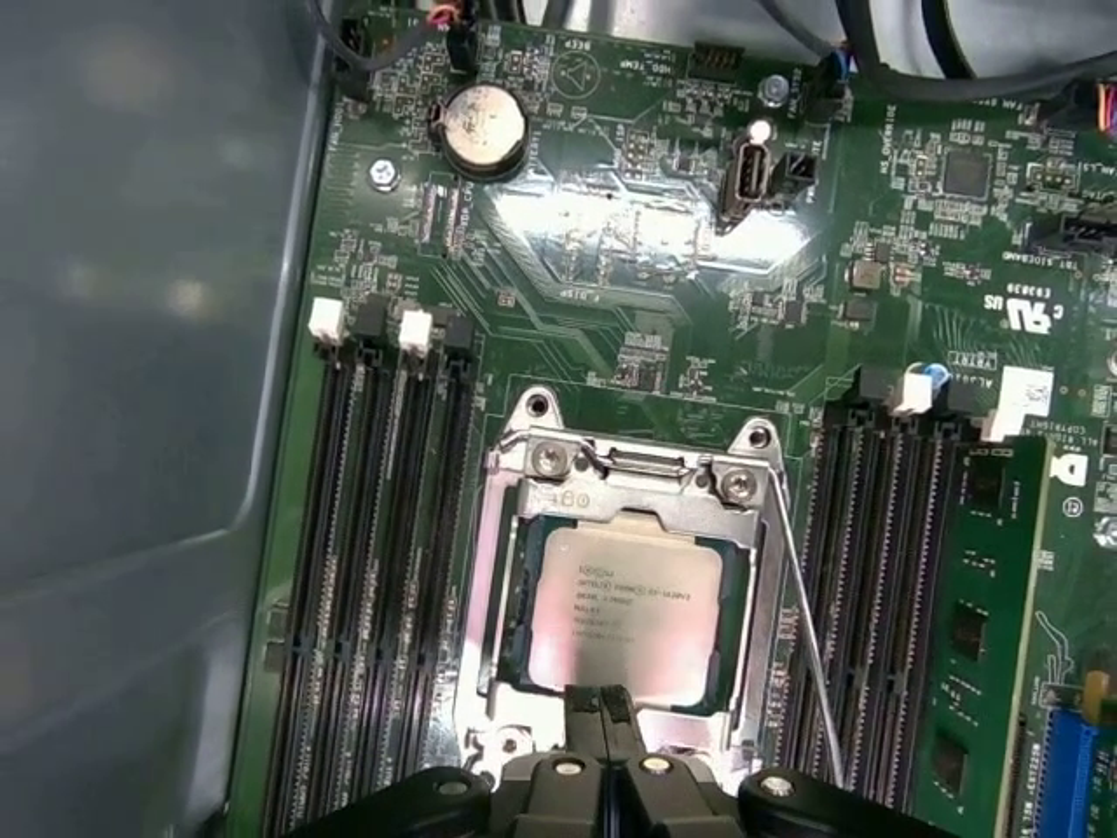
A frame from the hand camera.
How wide do my fingers need to spread to hold the coin battery at (480, 128)?
=> 2.2cm
Give the depth of the cpu cover at (664, 498) relative to the camera.
=> 16.5cm
How far off is the green motherboard at (594, 261) from the cpu cover at (664, 498)?
=> 6.2cm
